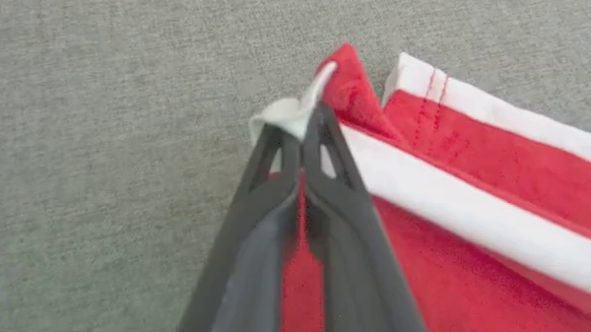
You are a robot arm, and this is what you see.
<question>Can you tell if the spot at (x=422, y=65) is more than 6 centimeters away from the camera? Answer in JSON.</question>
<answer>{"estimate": true}</answer>
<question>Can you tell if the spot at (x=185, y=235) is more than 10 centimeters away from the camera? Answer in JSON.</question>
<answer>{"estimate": true}</answer>
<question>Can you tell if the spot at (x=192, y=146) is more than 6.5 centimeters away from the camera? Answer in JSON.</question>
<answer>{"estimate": true}</answer>
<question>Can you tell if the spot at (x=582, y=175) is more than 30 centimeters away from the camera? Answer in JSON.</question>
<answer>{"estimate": false}</answer>
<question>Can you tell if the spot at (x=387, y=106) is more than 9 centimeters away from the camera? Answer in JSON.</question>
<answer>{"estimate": true}</answer>
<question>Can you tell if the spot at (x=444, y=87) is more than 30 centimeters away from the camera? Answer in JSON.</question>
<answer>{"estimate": false}</answer>
